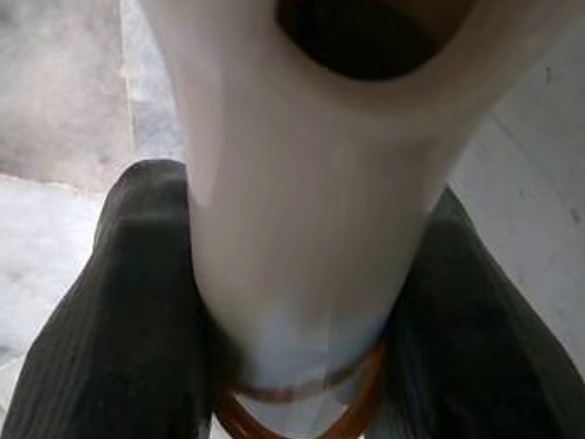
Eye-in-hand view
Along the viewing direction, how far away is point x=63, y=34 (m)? The depth of point x=63, y=34 is 0.613 metres.
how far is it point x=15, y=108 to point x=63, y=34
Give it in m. The estimated distance from point x=63, y=34 to point x=15, y=108 is 0.086 metres.
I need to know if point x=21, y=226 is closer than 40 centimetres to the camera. No.
